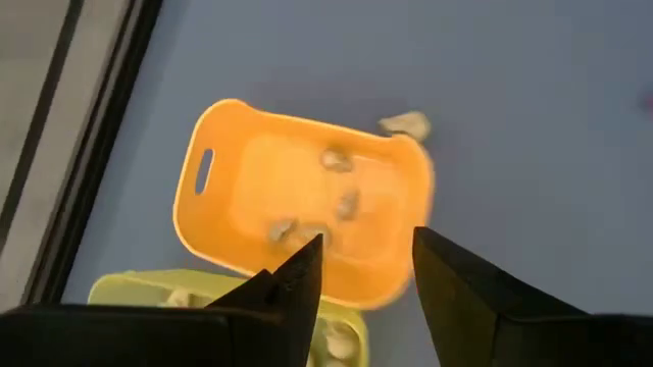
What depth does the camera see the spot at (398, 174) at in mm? 242
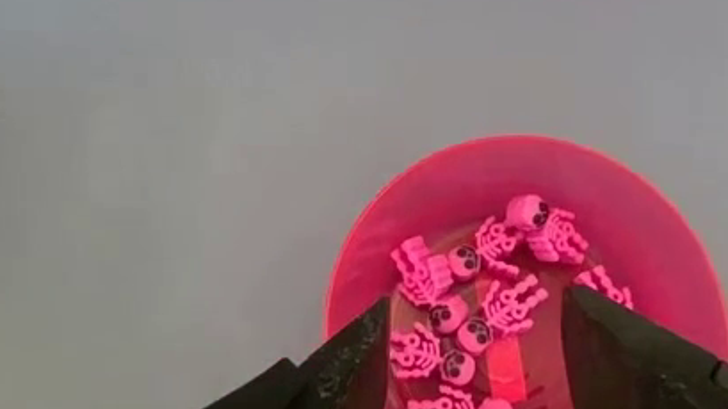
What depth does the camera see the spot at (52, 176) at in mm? 236
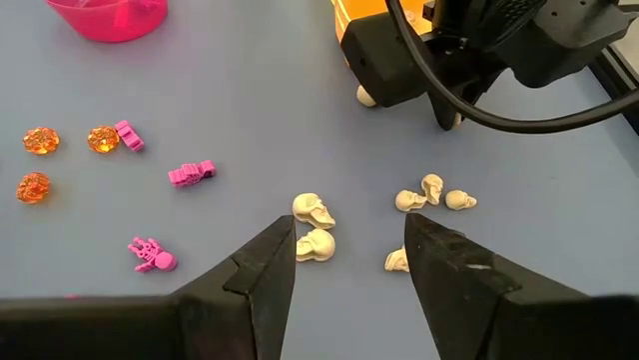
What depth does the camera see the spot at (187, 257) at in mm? 231
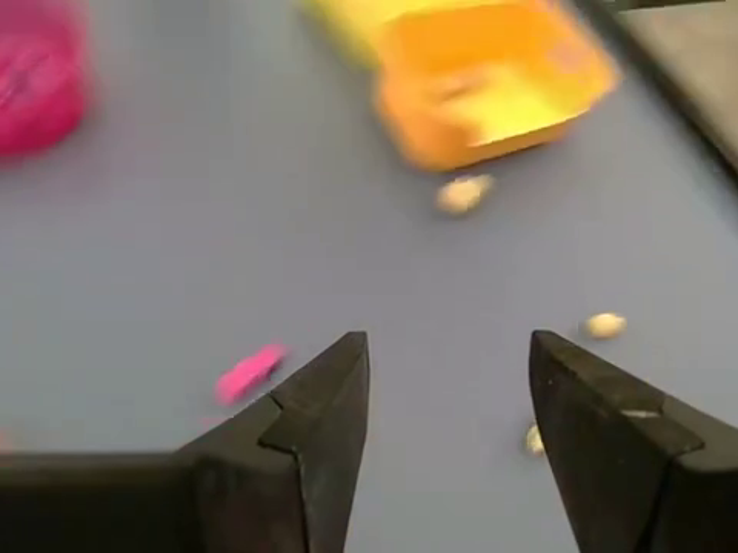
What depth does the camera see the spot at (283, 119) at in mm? 349
